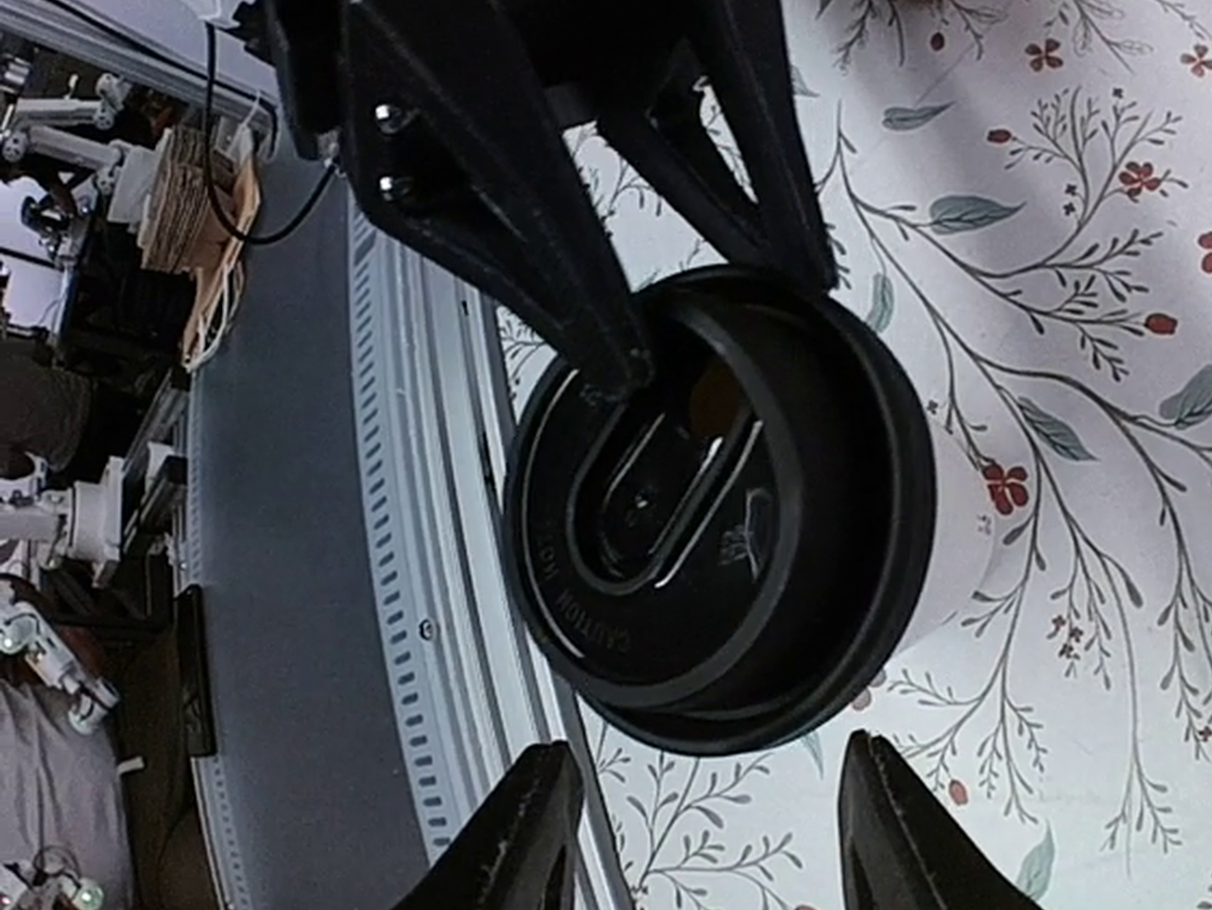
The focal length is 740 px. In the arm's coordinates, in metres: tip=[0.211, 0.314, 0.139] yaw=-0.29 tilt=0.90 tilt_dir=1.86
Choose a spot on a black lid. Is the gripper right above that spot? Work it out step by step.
Black lid: at (722, 530)
Going straight down, the gripper lands at: (757, 754)
Offset right in the picture ≈ -0.001 m
Offset up in the picture ≈ 0.036 m
Picture right, in the arm's axes = (cos(yaw), sin(yaw)) = (cos(-0.29), sin(-0.29)) = (0.958, -0.286)
Picture up, in the arm's axes = (-sin(yaw), cos(yaw)) = (0.286, 0.958)
Move = offset right × picture right + offset up × picture up = -0.001 × (0.958, -0.286) + 0.036 × (0.286, 0.958) = (0.009, 0.035) m
Target = tip + move = (0.211, 0.314) + (0.009, 0.035) = (0.220, 0.349) m
Distance to move = √(0.009² + 0.035²) = 0.036 m
Lined up (within 0.02 m)? 0.036 ≥ 0.02, so no
